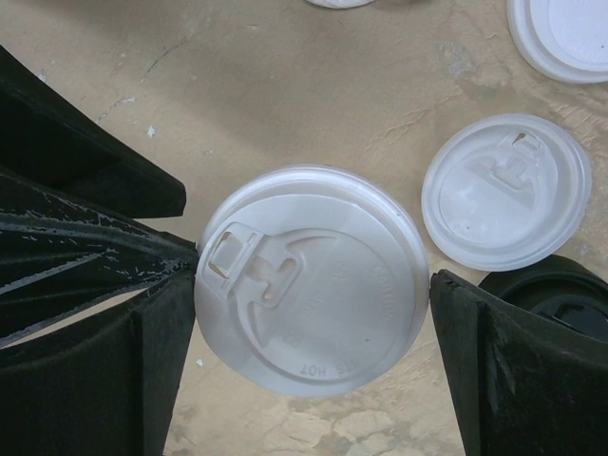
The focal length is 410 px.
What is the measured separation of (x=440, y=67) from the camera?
0.756ft

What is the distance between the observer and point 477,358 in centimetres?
10.3

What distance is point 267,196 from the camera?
0.443 feet

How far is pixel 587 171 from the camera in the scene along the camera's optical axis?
0.719ft

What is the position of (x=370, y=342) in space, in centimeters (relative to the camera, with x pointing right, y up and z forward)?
(2.4, -4.1, 14.6)

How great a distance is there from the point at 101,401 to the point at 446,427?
0.942 feet

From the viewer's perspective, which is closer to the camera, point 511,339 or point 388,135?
point 511,339

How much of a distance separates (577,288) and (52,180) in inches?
10.15

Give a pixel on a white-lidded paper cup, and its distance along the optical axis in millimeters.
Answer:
(311, 281), 143 millimeters

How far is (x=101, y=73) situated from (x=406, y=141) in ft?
0.609

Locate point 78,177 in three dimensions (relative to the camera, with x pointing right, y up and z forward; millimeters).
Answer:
(-78, 18, 145)

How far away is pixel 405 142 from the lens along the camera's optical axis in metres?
0.244

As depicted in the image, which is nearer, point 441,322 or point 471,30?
point 441,322

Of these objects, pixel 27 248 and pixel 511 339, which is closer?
pixel 511 339

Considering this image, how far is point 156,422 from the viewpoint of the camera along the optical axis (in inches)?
4.40

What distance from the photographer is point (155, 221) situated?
27.4cm

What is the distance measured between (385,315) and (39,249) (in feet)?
0.354

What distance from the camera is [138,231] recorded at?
12.8 centimetres

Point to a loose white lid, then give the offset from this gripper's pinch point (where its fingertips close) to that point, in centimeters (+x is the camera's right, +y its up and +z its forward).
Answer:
(505, 190), offset (11.7, 4.0, 9.2)
